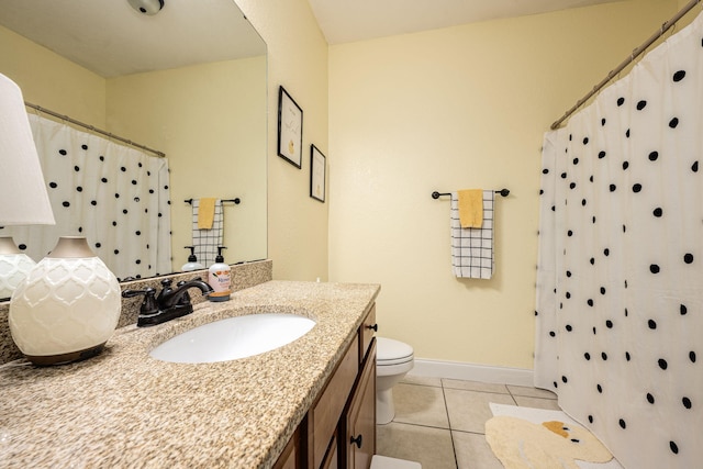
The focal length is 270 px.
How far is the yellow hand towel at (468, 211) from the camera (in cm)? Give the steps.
Edges: (469, 189), (470, 228)
Physical span ≈ 25.8 cm
Span in the image = sqrt((470 - 469)^2 + (228 - 189)^2) = 39 px
Depth = focal length * physical span / span in the image = 270 * 25.8 / 39 = 178.6 cm
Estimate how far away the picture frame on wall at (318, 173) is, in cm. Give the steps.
Edges: (318, 148), (317, 200)
Physical span ≈ 36.2 cm
Span in the image = sqrt((318 - 317)^2 + (200 - 148)^2) = 52 px
Depth = focal length * physical span / span in the image = 270 * 36.2 / 52 = 188.0 cm
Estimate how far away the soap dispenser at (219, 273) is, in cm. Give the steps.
Edges: (219, 245), (219, 301)
Physical span ≈ 17.7 cm
Span in the image = 301 - 245 = 56 px
Depth = focal length * physical span / span in the image = 270 * 17.7 / 56 = 85.3 cm
